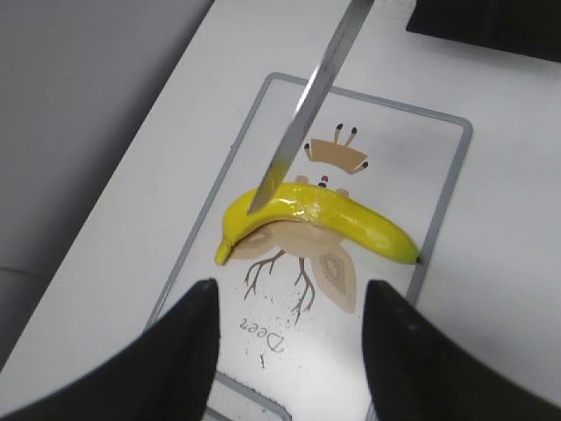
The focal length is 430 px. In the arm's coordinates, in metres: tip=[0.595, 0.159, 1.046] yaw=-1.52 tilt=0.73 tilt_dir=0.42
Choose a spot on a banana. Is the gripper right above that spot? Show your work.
Banana: pixel (320, 206)
Spot straight below the gripper: (383, 332)
Error right in the picture ≈ -0.045 m
Error up in the picture ≈ 0.105 m
Picture right, in the arm's axes = (cos(yaw), sin(yaw)) = (cos(-1.52), sin(-1.52)) = (0.051, -0.999)
Picture up, in the arm's axes = (-sin(yaw), cos(yaw)) = (0.999, 0.051)
Move = error right × picture right + error up × picture up = -0.045 × (0.051, -0.999) + 0.105 × (0.999, 0.051) = (0.103, 0.050) m
Target = tip + move = (0.595, 0.159) + (0.103, 0.050) = (0.698, 0.209) m
Distance to move = √(0.103² + 0.050²) = 0.114 m
Lined up (within 0.02 m)? 0.114 ≥ 0.02, so no
